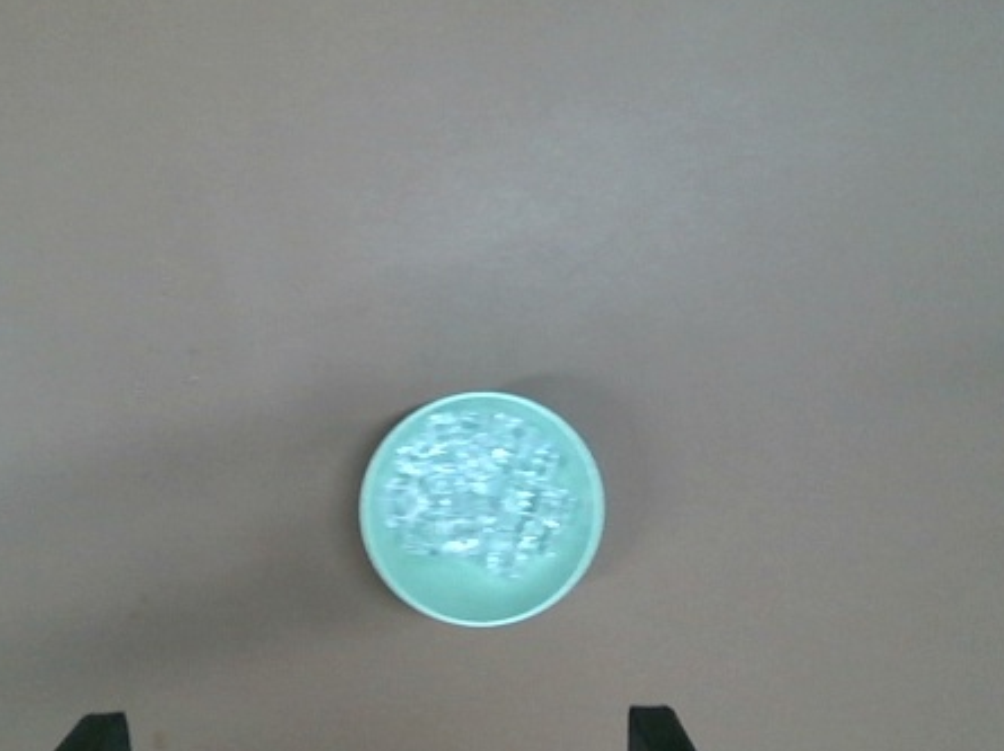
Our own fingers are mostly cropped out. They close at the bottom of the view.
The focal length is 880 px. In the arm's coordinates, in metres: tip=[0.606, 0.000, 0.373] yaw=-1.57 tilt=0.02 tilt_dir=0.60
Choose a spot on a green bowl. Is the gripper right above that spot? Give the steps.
Green bowl: at (450, 587)
Where the gripper would land: (421, 453)
Offset right in the image ≈ 0.015 m
Offset up in the image ≈ -0.080 m
Image right, in the arm's axes = (cos(yaw), sin(yaw)) = (cos(-1.57), sin(-1.57)) = (0.001, -1.000)
Image up, in the arm's axes = (-sin(yaw), cos(yaw)) = (1.000, 0.001)
Move = offset right · image right + offset up · image up = 0.015 · (0.001, -1.000) + (-0.080) · (1.000, 0.001) = (-0.080, -0.015) m
Goal = tip + move = (0.606, 0.000) + (-0.080, -0.015) = (0.526, -0.015) m
Distance to move = √((-0.080)² + (-0.015)²) = 0.081 m
Lined up (within 0.02 m)? 0.081 ≥ 0.02, so no
